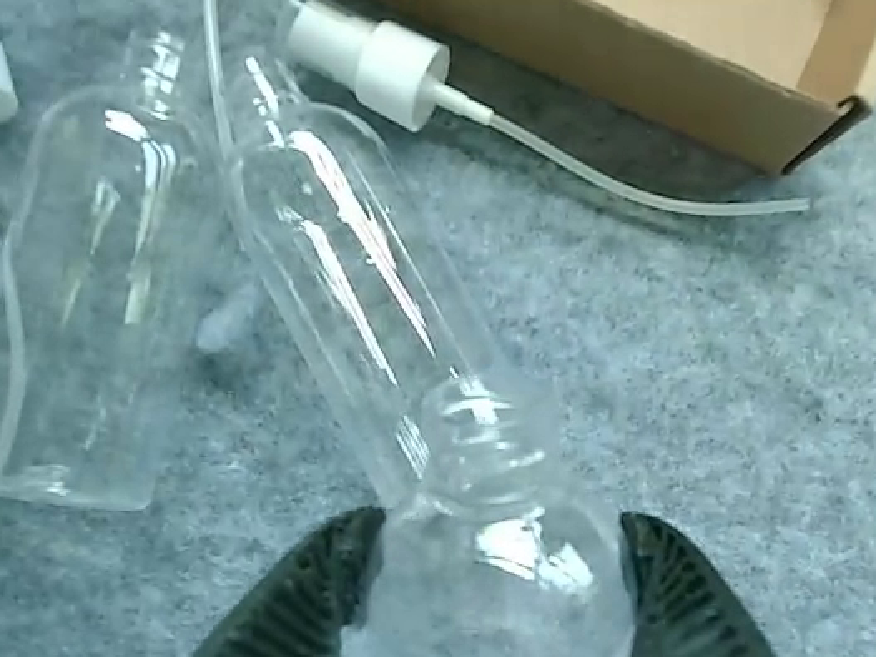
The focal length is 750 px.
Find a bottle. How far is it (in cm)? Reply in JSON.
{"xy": [108, 225], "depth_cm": 17.8}
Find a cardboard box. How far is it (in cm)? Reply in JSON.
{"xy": [750, 83], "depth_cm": 18.0}
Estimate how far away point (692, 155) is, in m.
0.216
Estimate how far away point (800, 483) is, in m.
0.207
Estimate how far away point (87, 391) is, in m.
0.190
